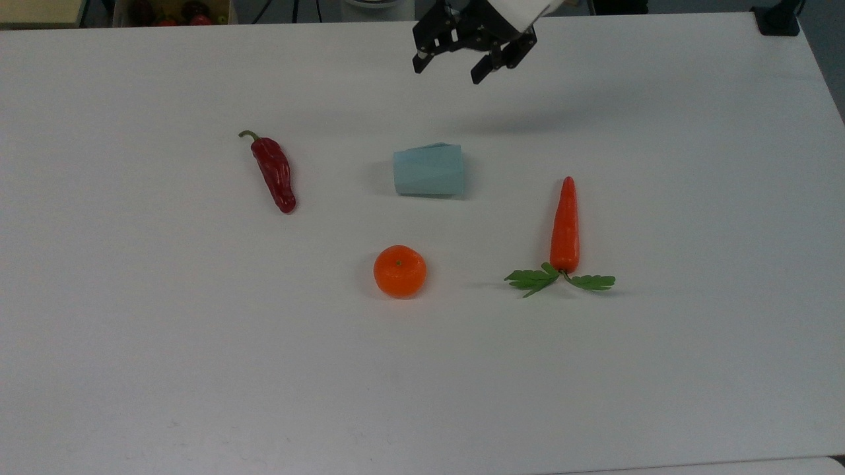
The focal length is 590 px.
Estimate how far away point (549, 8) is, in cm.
61.5
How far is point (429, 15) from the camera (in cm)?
68.0
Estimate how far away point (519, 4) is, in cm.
57.6
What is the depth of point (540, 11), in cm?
58.4
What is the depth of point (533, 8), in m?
0.581
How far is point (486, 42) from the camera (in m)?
0.715
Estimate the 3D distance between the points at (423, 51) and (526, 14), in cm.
17.2
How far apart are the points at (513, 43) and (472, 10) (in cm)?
10.6
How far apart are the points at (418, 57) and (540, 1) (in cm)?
18.8
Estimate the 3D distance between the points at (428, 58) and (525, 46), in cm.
12.2
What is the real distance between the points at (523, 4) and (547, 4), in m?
0.032
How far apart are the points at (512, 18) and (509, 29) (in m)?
0.074
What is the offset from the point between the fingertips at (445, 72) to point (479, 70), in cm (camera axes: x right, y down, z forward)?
4.5, -0.5, 0.9
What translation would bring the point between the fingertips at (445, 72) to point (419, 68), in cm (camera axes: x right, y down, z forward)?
-3.5, 0.6, -3.5
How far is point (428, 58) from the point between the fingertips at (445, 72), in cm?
5.7
